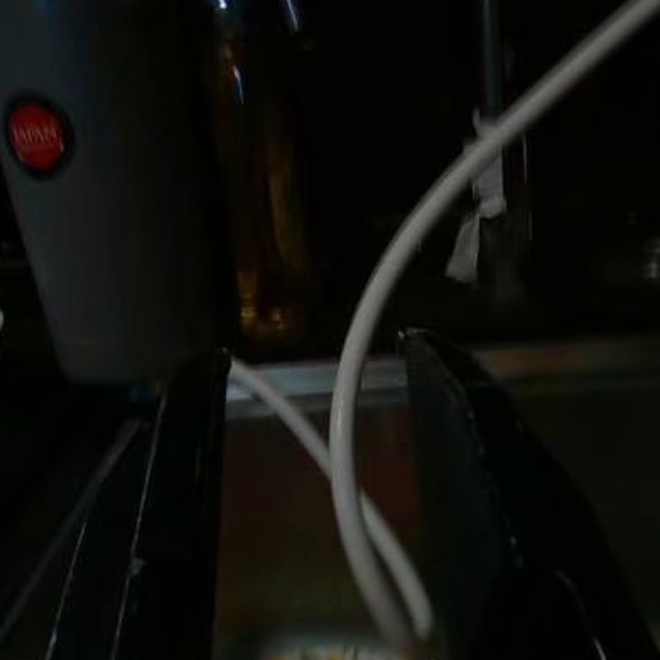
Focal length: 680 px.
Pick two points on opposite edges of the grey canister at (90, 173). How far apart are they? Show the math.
Physical span ≈ 12.0 cm
Edge pixels: (10, 196), (199, 144)
Span in pixels = sqrt((199 - 10)^2 + (196 - 144)^2) = 196 px
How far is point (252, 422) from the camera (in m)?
0.429
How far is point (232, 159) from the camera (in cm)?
44.4
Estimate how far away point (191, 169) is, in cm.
42.6
